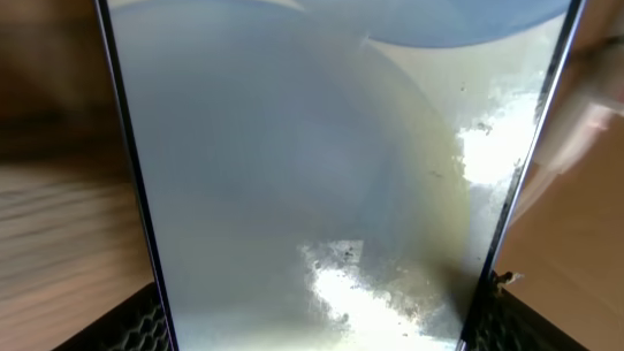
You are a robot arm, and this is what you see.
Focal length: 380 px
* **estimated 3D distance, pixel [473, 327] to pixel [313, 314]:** 39 millimetres
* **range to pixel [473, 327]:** 92 millimetres
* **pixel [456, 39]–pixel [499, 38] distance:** 7 millimetres
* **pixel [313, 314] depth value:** 88 millimetres
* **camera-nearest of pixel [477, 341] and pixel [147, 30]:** Pixel [147, 30]
